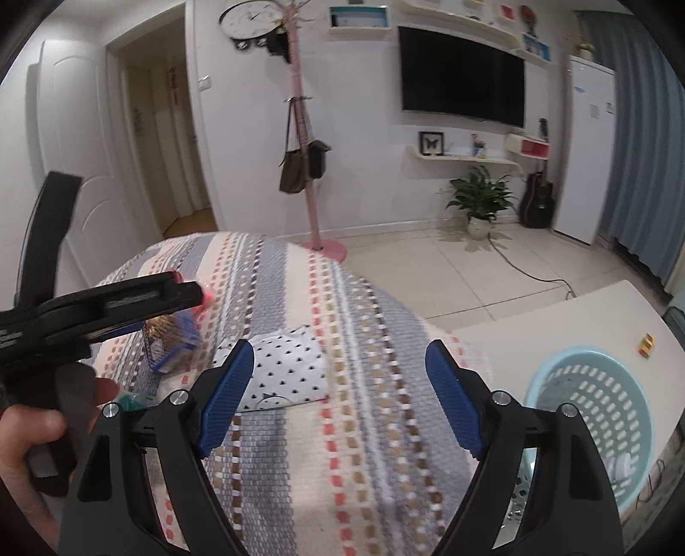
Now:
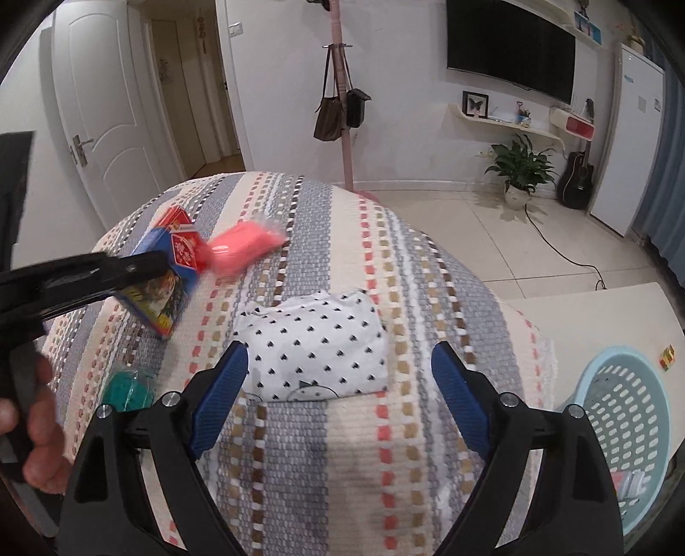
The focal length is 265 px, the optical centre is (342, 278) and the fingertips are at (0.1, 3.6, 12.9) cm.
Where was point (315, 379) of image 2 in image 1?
[274, 391]
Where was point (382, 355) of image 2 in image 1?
[322, 370]
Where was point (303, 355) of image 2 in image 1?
[264, 374]
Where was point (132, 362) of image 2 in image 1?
[131, 390]
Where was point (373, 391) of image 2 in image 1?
[319, 398]
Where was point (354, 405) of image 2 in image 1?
[305, 410]
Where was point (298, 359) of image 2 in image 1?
[260, 377]
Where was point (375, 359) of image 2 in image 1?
[317, 373]
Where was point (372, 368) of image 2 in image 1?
[315, 381]
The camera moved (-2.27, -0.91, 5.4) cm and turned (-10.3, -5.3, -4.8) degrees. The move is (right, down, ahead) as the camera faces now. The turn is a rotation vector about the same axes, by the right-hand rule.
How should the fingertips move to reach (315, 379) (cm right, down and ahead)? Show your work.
Same point in image 1: (274, 391)
Lens distortion: too large to triangulate
Depth by eye ≈ 13.6 cm
Right of the camera ≈ -1.5 cm
Down from the camera ≈ 5.5 cm
From the fingertips = (right, down, depth) − fingertips = (-1.5, 5.5, 13.6) − (0.1, 3.6, 12.9) = (-1.6, 1.9, 0.7) cm
If I closed now, would that point be between the fingertips? no
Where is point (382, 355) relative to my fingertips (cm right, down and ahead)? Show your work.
Same point in image 1: (322, 370)
Lens distortion: too large to triangulate
Depth by eye ≈ 13.8 cm
Right of the camera ≈ 2.1 cm
Down from the camera ≈ 4.2 cm
From the fingertips = (right, down, depth) − fingertips = (2.1, 4.2, 13.8) − (0.1, 3.6, 12.9) = (2.0, 0.6, 0.9) cm
If I closed now, would that point be between the fingertips? maybe
